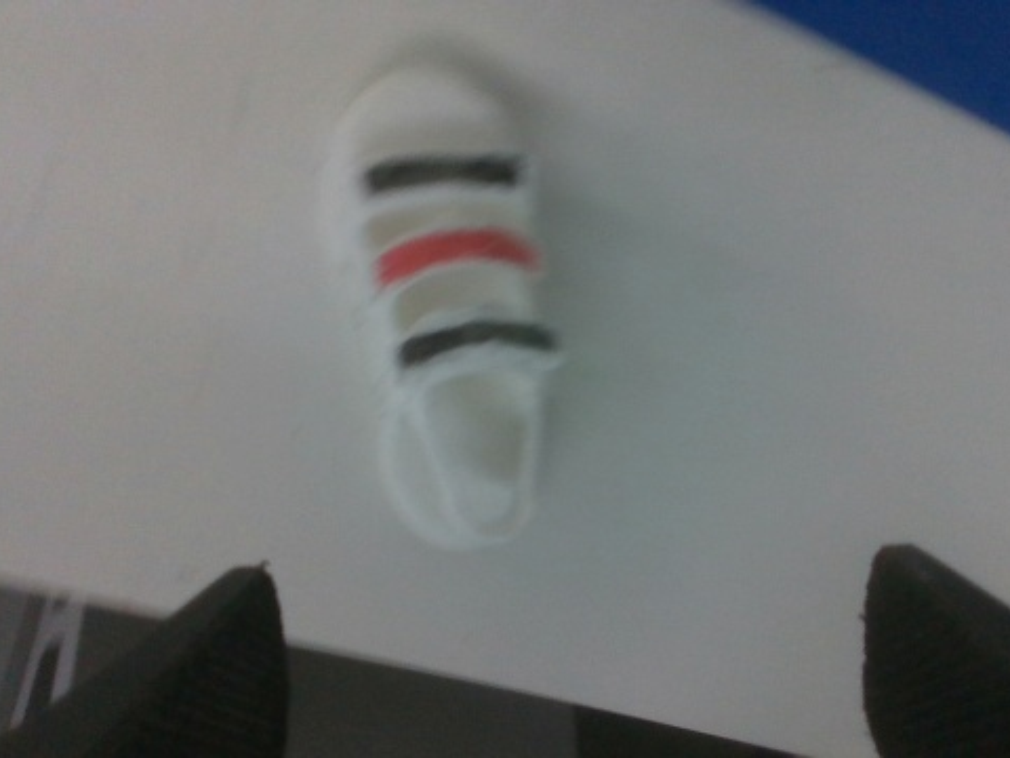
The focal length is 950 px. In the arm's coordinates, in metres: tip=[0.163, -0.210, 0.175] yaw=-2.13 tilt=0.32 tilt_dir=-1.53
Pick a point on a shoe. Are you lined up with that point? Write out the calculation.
Shoe: at (449, 306)
Spot straight below the gripper: (441, 409)
Error right in the image: about 0.004 m
Error up in the image: about 0.025 m
Image right, in the arm's axes = (cos(yaw), sin(yaw)) = (cos(-2.13), sin(-2.13)) = (-0.531, -0.848)
Image up, in the arm's axes = (-sin(yaw), cos(yaw)) = (0.848, -0.531)
Move = error right * image right + error up * image up = 0.004 * (-0.531, -0.848) + 0.025 * (0.848, -0.531) = (0.019, -0.017) m
Goal = tip + move = (0.163, -0.210) + (0.019, -0.017) = (0.182, -0.227) m
Distance to move = sqrt(0.019^2 + (-0.017)^2) = 0.025 m
Lined up (within 0.02 m)? 0.025 >= 0.02, so no
